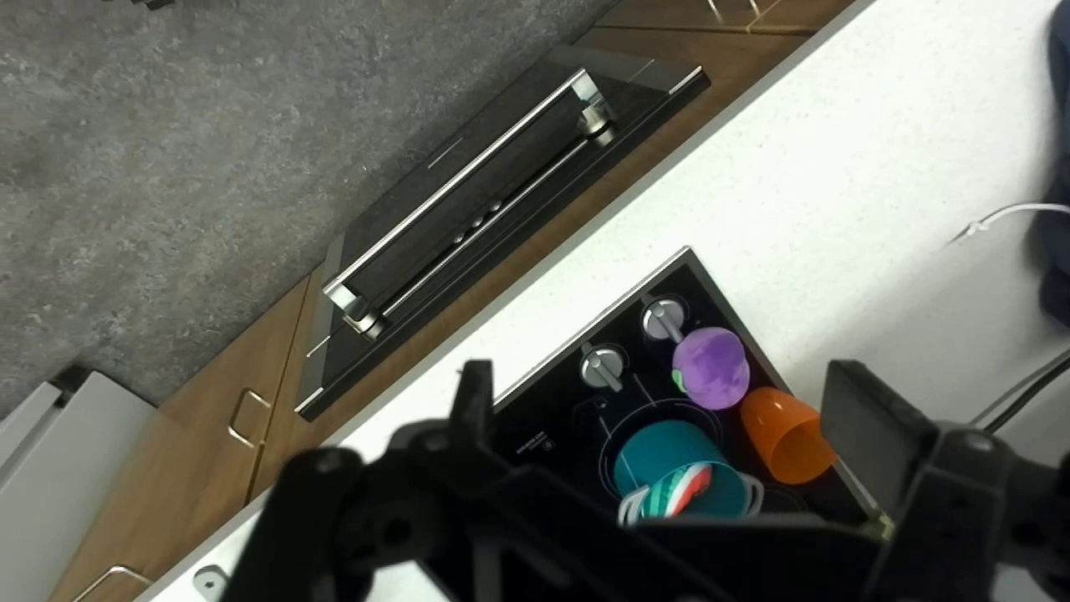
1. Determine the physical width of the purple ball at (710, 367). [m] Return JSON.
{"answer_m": 0.07}
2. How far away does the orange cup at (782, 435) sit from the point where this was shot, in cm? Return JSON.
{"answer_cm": 57}
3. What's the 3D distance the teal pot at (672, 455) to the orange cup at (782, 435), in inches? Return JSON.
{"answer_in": 4}
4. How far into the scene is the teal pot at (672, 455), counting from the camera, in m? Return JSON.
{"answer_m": 0.57}
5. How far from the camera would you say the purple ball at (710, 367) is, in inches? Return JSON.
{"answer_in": 21}
